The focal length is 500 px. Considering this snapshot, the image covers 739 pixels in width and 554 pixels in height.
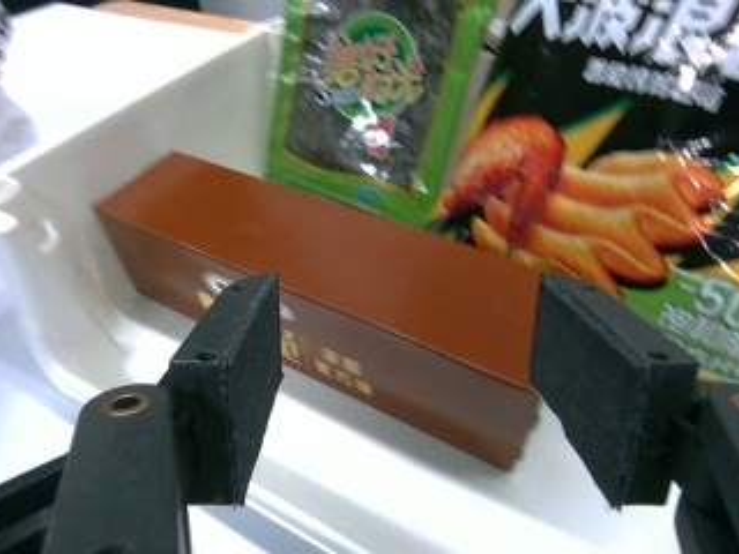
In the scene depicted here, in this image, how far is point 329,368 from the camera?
0.625 feet

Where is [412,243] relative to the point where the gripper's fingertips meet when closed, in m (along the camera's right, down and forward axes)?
(0.007, -0.019, 0.069)

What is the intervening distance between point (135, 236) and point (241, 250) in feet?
0.170

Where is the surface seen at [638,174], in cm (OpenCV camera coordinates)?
(8.4, -3.2, 15.6)

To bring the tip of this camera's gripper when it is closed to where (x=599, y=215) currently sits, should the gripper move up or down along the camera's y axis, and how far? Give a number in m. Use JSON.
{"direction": "up", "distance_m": 0.027}

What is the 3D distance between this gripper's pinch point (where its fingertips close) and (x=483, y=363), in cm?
4.6

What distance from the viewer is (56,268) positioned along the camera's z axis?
178 mm

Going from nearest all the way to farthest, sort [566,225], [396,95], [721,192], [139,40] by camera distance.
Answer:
[721,192] → [566,225] → [396,95] → [139,40]

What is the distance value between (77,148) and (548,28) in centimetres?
18.2

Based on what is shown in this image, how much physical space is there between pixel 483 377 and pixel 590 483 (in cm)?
6.5

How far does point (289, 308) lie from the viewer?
17.5cm

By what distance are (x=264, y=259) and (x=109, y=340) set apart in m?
0.081

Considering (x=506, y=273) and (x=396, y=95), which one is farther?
(x=396, y=95)

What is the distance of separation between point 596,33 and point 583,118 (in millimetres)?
27

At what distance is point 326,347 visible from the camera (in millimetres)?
180

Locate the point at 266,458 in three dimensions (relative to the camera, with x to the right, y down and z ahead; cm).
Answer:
(-3.7, 6.6, 18.1)

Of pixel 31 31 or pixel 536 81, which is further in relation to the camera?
pixel 31 31

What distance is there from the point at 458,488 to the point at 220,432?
126 mm

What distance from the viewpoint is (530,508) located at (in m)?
0.167

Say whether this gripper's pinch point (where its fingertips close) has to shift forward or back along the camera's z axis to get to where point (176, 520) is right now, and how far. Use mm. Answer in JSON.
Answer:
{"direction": "back", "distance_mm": 63}

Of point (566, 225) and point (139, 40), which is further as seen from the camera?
point (139, 40)

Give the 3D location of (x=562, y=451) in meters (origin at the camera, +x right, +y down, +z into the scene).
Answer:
(0.070, 0.063, 0.181)

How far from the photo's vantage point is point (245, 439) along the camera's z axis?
2.99 inches

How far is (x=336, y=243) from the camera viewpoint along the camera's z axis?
18.2 cm

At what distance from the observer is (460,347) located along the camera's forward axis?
0.150m

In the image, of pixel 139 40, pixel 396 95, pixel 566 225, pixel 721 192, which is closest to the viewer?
pixel 721 192

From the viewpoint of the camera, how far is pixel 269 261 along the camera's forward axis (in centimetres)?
17.7
